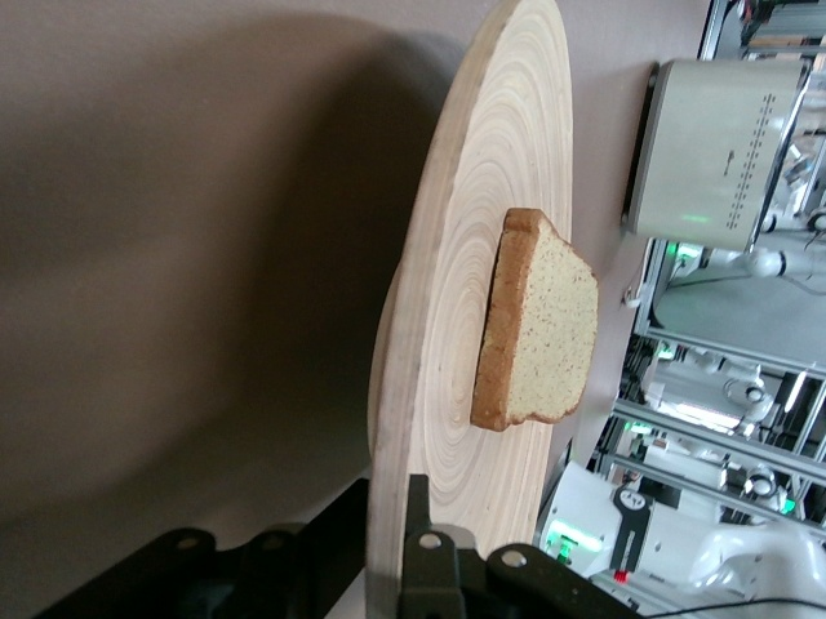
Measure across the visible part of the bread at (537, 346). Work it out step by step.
Actual size ~ 9.2 cm
Edges: (524, 421), (557, 235)
Size in pixels = sqrt((557 - 524)**2 + (421 - 235)**2) = 189 px
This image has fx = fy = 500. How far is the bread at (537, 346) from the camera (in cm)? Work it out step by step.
Distance = focal length * actual size / size in pixels = 500 * 9.2 / 189 = 24.3 cm
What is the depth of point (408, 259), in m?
0.115
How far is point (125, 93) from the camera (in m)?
0.115
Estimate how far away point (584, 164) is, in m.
0.497
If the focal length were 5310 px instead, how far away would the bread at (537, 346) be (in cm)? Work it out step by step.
Distance = focal length * actual size / size in pixels = 5310 * 9.2 / 189 = 258.5 cm
